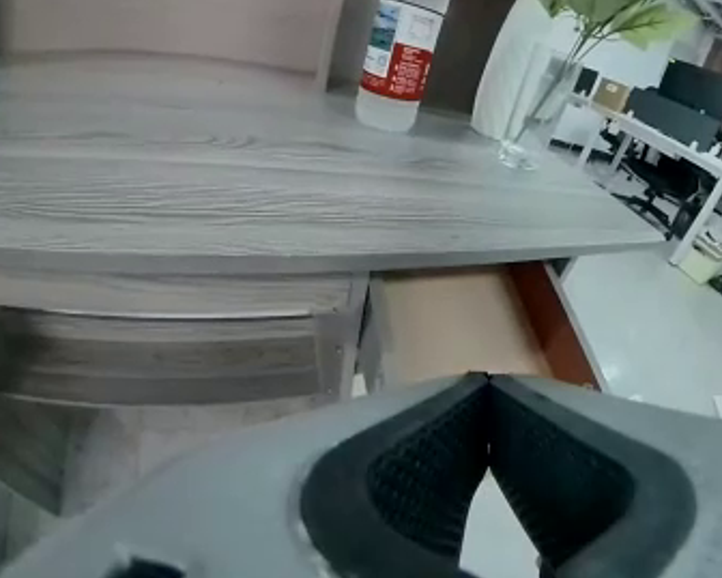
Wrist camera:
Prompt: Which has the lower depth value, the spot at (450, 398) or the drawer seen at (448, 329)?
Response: the spot at (450, 398)

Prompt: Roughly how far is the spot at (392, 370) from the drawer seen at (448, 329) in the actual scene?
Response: 9.8 cm

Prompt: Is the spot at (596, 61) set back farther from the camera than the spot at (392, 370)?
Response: yep

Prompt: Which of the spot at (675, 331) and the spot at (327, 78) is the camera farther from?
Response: the spot at (675, 331)

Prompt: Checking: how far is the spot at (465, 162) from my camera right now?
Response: 28.3 cm

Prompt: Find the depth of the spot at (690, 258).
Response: 142.6 cm

